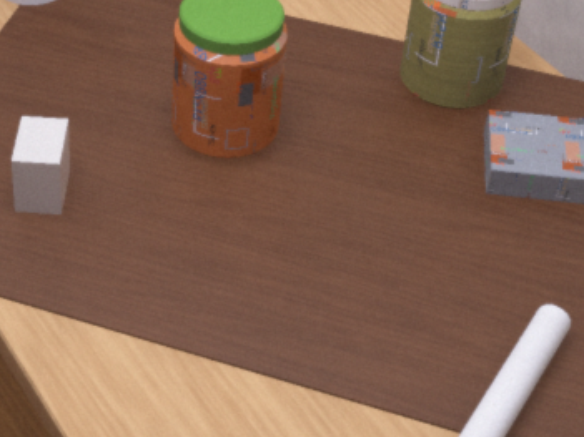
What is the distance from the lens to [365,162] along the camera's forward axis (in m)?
1.191

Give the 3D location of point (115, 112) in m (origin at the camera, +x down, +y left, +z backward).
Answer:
(-0.090, 0.148, -1.212)

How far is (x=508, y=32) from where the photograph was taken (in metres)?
1.205

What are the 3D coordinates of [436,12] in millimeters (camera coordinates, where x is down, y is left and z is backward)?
(-167, -116, -1183)

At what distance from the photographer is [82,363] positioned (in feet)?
3.336

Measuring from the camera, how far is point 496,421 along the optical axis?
97.8 centimetres

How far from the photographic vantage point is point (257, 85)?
1.129m

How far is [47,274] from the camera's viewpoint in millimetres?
1071

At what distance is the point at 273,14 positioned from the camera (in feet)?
3.690

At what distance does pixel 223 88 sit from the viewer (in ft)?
3.684

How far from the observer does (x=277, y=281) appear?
108.6 centimetres

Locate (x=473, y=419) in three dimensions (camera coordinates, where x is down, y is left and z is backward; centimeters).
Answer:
(13.2, -11.8, -98.1)
